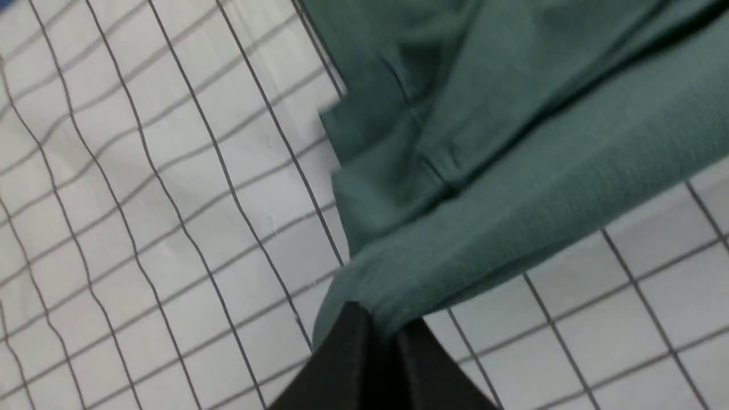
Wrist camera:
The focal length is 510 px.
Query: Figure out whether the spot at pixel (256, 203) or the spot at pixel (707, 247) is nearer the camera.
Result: The spot at pixel (707, 247)
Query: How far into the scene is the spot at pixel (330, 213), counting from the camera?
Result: 32.9cm
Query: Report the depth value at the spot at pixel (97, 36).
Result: 39.1cm
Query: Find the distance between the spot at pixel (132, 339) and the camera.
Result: 37.5cm
